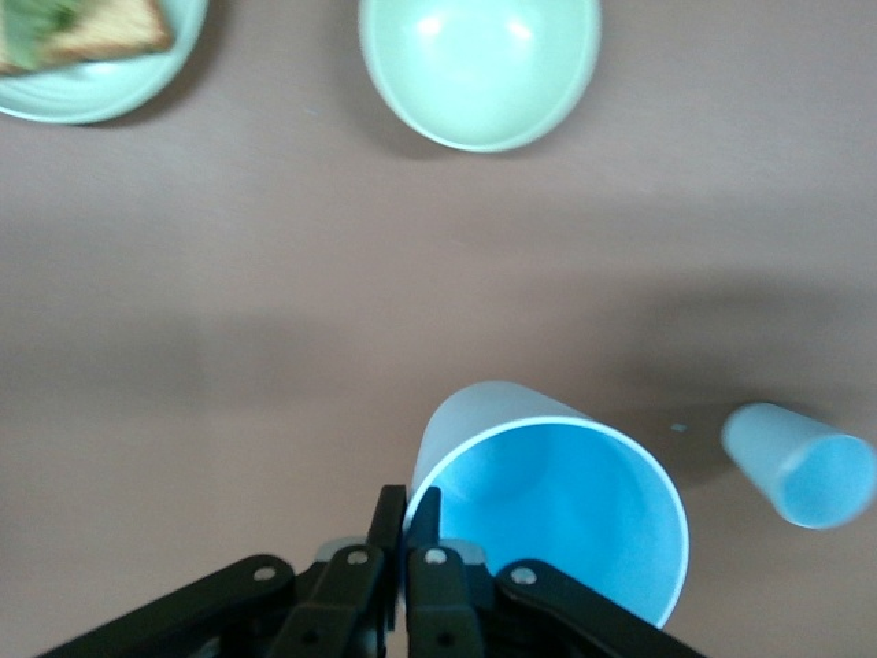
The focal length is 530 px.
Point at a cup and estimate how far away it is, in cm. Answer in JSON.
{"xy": [826, 490], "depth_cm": 39.5}
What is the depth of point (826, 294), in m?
0.422
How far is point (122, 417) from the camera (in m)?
0.409
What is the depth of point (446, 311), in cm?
40.4
